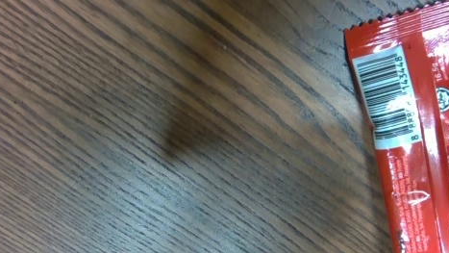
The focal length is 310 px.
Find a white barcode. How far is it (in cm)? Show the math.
Location: (385, 82)
Edge pixels: (377, 53), (401, 145)
Size in the image = sqrt((401 - 377)**2 + (145 - 53)**2) = 95 px
Real size ~ 3.2 cm
Distance = focal length * real size / size in the image = 310 * 3.2 / 95 = 10.4 cm
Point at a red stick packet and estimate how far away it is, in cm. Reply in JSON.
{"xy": [404, 45], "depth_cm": 10.0}
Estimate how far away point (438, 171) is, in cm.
10.9
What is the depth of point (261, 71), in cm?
11.1
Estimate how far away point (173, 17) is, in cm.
10.7
